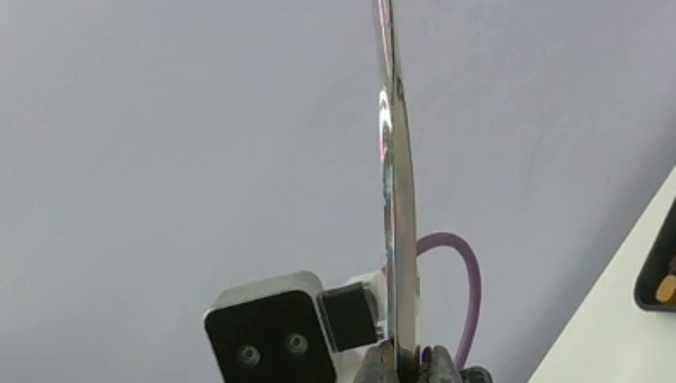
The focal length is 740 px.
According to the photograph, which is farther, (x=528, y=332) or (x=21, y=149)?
(x=528, y=332)

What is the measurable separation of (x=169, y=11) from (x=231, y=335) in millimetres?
623

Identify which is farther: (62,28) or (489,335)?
(489,335)

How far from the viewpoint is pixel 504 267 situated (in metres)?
0.886

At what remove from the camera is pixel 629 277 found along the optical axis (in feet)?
2.614

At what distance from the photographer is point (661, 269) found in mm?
722

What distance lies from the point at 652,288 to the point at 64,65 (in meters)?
0.654

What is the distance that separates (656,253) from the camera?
0.733 metres

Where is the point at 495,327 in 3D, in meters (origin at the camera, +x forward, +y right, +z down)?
(0.897, 0.198, 0.169)

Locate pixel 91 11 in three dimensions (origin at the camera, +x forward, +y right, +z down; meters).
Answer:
(0.820, -0.251, -0.183)

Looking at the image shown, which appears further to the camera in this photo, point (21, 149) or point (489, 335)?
point (489, 335)

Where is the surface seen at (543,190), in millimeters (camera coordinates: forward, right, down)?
(875, 249, -1)

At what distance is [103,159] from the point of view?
0.842m

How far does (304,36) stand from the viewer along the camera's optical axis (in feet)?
2.740

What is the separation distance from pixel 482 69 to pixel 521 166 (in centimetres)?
12.2

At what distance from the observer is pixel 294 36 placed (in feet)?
2.738

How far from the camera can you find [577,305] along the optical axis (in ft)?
2.947

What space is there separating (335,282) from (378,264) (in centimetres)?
5.5

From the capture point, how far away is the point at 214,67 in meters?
0.834

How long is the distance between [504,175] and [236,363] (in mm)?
654

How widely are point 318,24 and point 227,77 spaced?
0.373 feet
